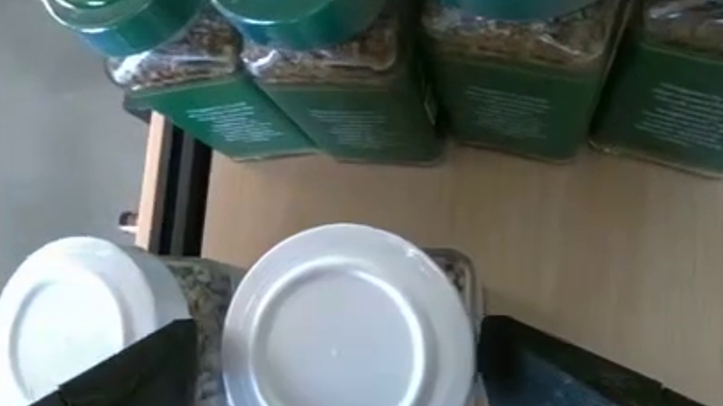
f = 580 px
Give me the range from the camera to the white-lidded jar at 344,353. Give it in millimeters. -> around 93 mm
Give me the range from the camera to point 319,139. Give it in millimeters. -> around 186 mm
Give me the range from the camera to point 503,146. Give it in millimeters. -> around 189 mm
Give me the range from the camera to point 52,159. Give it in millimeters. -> around 1322 mm
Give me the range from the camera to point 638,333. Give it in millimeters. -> around 178 mm
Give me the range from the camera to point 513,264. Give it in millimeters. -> around 191 mm
